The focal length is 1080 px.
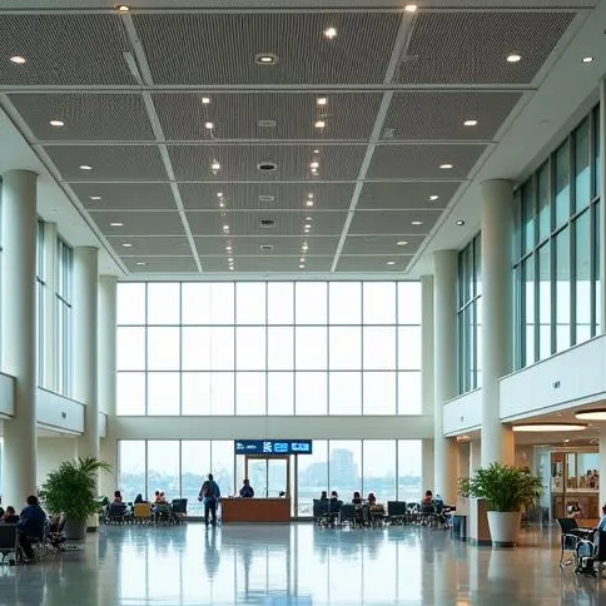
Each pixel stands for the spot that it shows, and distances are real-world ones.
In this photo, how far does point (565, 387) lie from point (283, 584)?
777 cm

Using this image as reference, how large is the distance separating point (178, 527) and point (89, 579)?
18.1 m

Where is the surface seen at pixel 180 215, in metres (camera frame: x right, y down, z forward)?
(-3.09, -2.17, 27.49)

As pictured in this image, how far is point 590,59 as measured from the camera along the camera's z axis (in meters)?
17.5

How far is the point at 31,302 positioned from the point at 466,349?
1383 centimetres

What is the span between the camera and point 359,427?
38172 millimetres

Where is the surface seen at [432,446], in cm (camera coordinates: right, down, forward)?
(463, 514, 3852)

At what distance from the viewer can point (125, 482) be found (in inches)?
1501

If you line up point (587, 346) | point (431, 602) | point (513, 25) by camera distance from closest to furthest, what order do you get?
point (431, 602) → point (513, 25) → point (587, 346)

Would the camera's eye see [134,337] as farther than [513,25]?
Yes

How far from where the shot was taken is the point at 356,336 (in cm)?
3910

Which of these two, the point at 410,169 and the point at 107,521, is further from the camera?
the point at 107,521

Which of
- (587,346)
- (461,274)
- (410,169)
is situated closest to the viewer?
(587,346)

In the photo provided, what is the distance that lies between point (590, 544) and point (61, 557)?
32.7ft

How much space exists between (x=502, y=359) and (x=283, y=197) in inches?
250

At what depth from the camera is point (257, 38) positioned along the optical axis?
1591 cm

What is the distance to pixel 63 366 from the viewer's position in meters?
31.8

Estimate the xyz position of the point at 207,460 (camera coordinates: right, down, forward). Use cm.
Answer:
(-347, 570, 3873)

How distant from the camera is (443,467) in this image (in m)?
33.7

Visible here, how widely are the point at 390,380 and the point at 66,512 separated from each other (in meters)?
17.5

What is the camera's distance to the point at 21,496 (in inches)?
877

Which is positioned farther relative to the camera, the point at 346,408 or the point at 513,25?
the point at 346,408

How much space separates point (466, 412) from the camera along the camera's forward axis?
30069 mm
